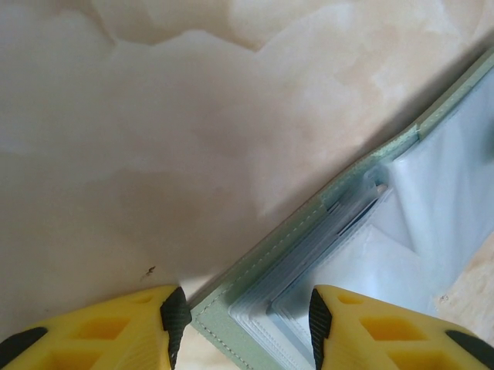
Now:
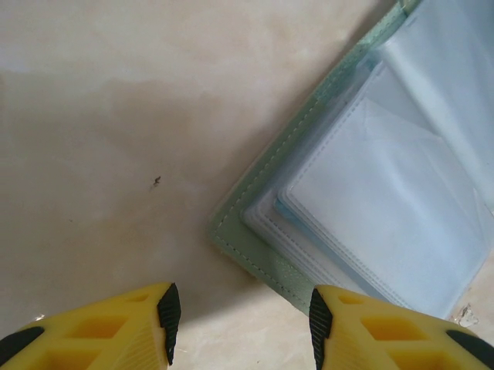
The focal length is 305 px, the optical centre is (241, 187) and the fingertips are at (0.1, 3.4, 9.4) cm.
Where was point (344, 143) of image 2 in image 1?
[339, 258]
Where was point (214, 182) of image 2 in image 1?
[207, 273]
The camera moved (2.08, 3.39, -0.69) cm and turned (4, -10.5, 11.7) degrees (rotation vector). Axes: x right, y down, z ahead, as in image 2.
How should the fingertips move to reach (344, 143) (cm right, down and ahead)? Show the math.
Same point in image 1: (339, 258)
Lens distortion: small
Without the rotation = (339, 258) rotated by (-4, 10.5, -11.7) degrees = (424, 258)
Parallax in y = 258 - 143 = 115 px
Pixels from centre = 258 - 187 = 71 px
Depth = (focal length · move down - pixels from centre · move ahead) / parallax = (305 · 3.39 - 71 · (-0.69)) / 115 = (1033.95 - (-48.99)) / 115 = 1082.94 / 115 = 9.4 cm
Right of the camera = (x - centre x) · depth / focal length = (344 - 241) · 9.4 / 305 = 3.2 cm
Down from the camera = (y - centre y) · depth / focal length = (143 - 187) · 9.4 / 305 = -1.4 cm
Offset = (right, down, depth) - fingertips = (3.2, -1.4, 9.4) - (0.1, 3.4, 9.4) = (3.1, -4.8, 0.0) cm
Between the fingers? no
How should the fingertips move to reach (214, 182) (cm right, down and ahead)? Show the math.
Same point in image 1: (207, 273)
Lens distortion: small
Without the rotation = (207, 273) rotated by (-4, 10.5, -11.7) degrees = (283, 296)
Parallax in y = 296 - 182 = 114 px
Pixels from centre = 296 - 187 = 109 px
Depth = (focal length · move down - pixels from centre · move ahead) / parallax = (305 · 3.39 - 109 · (-0.69)) / 114 = (1033.95 - (-75.21)) / 114 = 1109.16 / 114 = 9.7 cm
Right of the camera = (x - centre x) · depth / focal length = (214 - 241) · 9.7 / 305 = -0.9 cm
Down from the camera = (y - centre y) · depth / focal length = (182 - 187) · 9.7 / 305 = -0.2 cm
Offset = (right, down, depth) - fingertips = (-0.9, -0.2, 9.7) - (0.1, 3.4, 9.4) = (-1.0, -3.6, 0.3) cm
Between the fingers? no
